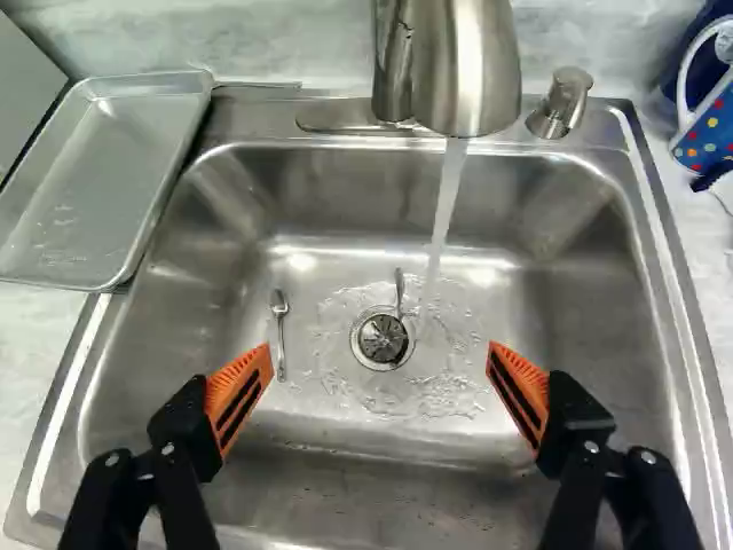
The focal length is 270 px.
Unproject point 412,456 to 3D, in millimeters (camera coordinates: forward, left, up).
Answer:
(385, -52, -245)

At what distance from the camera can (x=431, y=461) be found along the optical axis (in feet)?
1.247

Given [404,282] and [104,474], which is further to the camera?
[404,282]

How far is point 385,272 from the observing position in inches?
18.48

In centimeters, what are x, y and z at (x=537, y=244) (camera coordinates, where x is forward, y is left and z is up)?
(38.1, -22.9, 5.8)

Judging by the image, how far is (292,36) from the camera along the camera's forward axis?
33.0 cm

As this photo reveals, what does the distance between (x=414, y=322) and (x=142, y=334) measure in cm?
35.2

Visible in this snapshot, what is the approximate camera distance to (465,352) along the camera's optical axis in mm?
429

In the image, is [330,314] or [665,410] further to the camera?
[330,314]

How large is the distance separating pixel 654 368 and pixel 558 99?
10.90 inches

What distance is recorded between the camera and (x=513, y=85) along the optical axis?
0.116 metres

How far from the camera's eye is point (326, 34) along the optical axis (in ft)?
1.072

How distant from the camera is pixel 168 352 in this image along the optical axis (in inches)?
12.08

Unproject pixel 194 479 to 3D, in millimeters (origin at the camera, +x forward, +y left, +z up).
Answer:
(92, 63, -68)

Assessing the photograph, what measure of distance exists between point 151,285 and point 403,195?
0.320 meters

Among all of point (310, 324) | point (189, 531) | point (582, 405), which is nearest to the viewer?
point (189, 531)

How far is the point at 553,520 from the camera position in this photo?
80mm

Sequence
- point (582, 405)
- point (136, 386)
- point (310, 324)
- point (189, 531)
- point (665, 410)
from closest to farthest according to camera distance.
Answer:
point (189, 531)
point (582, 405)
point (665, 410)
point (136, 386)
point (310, 324)

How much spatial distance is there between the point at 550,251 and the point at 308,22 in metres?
0.418

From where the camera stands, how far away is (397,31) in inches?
8.18

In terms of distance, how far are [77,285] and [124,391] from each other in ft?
0.383

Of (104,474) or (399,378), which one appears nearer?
(104,474)

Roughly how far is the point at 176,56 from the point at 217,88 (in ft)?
0.217
